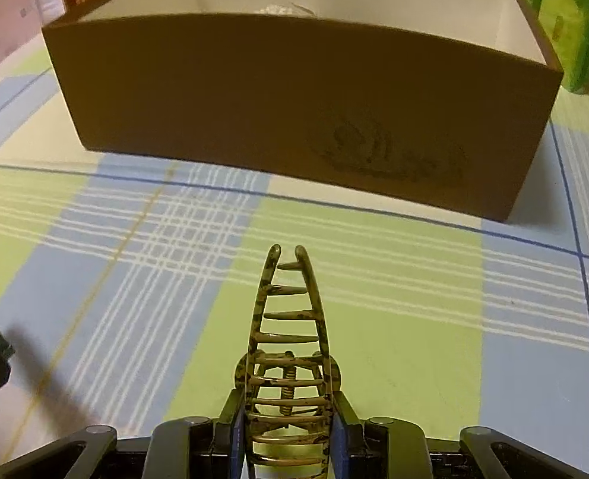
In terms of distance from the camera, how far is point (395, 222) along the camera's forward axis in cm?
28.4

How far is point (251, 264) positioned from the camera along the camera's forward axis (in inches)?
10.38

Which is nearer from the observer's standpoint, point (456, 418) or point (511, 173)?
point (456, 418)

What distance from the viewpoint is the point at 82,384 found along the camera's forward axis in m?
0.209

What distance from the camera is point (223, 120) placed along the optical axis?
0.962ft

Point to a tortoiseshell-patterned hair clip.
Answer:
[288,389]

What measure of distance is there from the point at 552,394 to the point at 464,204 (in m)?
0.137

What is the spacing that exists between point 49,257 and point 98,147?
0.385ft

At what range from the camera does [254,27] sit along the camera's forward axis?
0.767 ft

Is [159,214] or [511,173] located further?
[159,214]

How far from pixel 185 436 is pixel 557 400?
203 millimetres

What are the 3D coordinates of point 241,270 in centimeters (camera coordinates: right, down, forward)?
(-3.1, 1.8, 26.1)

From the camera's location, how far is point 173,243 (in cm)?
27.7

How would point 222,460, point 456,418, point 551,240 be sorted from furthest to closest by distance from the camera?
1. point 551,240
2. point 456,418
3. point 222,460

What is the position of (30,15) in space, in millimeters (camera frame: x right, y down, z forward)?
(-856, -775, 1152)

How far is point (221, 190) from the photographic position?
1.014 ft

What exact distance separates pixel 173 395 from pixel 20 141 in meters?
0.331

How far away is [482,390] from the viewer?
0.203 meters
